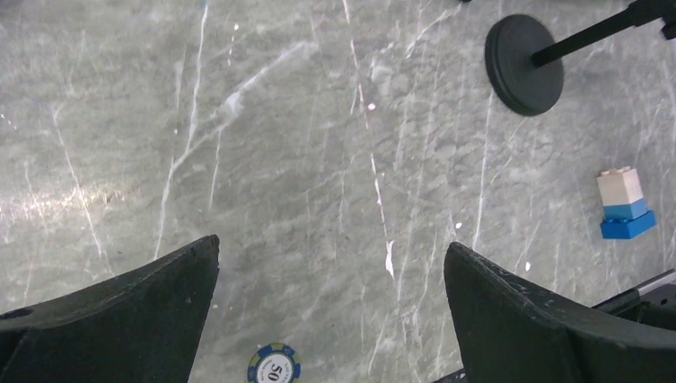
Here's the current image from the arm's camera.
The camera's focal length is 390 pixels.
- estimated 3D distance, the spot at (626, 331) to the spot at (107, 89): 0.295 metres
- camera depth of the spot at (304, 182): 0.313 metres
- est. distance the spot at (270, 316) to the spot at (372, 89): 0.211 metres
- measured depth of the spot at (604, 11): 0.532 metres
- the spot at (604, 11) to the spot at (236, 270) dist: 0.596 metres
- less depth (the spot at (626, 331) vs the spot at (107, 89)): the spot at (626, 331)
